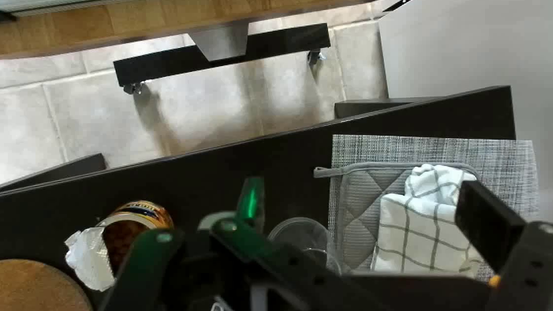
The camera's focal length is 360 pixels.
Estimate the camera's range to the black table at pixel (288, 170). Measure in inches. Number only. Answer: 19
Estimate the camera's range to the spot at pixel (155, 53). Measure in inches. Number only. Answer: 42
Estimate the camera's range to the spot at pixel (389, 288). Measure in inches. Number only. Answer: 4
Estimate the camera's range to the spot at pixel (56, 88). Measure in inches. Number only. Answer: 46
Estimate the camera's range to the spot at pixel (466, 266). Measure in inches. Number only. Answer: 17
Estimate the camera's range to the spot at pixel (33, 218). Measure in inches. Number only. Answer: 18
